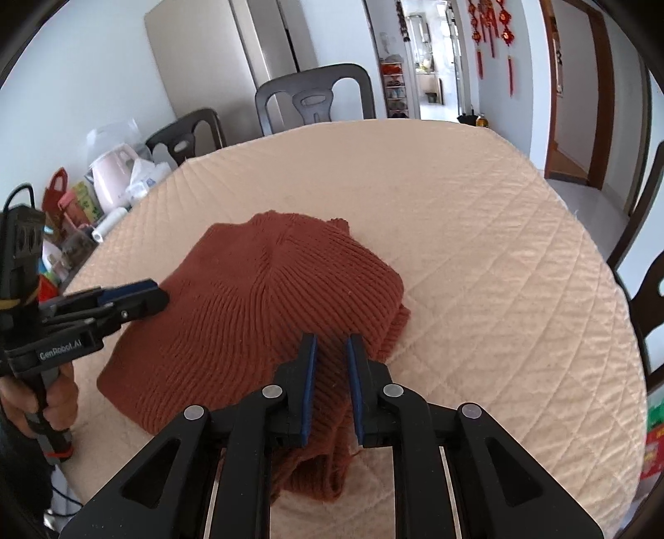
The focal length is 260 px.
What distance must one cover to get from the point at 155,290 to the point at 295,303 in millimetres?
109

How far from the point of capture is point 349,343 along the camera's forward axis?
0.108m

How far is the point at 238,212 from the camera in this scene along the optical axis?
1.044ft

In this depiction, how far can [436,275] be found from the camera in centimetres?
17.7

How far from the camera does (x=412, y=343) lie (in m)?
0.146

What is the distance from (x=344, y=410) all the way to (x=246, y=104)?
132.1 cm

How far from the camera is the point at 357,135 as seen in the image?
0.457 meters

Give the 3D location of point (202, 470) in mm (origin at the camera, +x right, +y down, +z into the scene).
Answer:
(-35, 53, 50)

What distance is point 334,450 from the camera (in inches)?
3.96

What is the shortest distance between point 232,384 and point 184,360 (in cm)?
3.6

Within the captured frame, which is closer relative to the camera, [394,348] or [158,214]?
[394,348]

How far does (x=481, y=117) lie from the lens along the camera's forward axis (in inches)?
91.01

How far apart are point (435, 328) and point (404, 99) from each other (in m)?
3.300

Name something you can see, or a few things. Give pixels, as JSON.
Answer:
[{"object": "refrigerator", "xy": [249, 54]}]

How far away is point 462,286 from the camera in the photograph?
0.165 meters

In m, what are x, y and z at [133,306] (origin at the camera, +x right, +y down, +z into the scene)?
(-0.134, 0.018, 0.137)

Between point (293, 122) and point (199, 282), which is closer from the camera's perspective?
point (199, 282)

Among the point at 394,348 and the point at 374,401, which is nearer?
the point at 374,401
